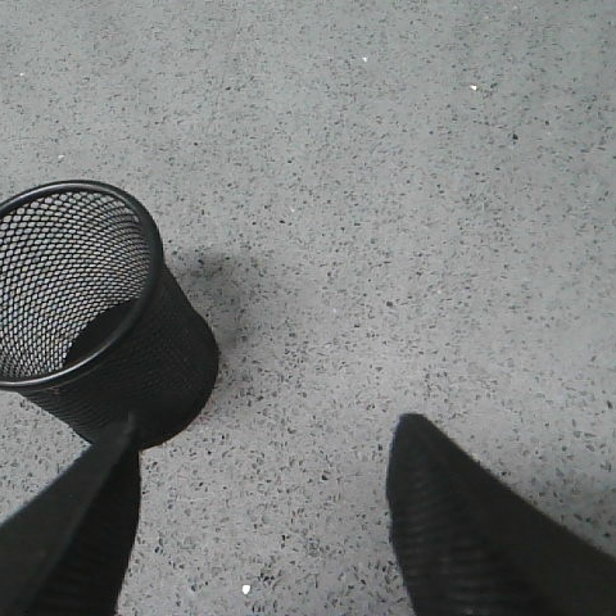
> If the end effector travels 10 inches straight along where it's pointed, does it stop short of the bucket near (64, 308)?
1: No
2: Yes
1
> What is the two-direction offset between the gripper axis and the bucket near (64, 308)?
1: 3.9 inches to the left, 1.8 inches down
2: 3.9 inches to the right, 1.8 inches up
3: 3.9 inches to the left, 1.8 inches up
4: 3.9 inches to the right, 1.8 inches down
1
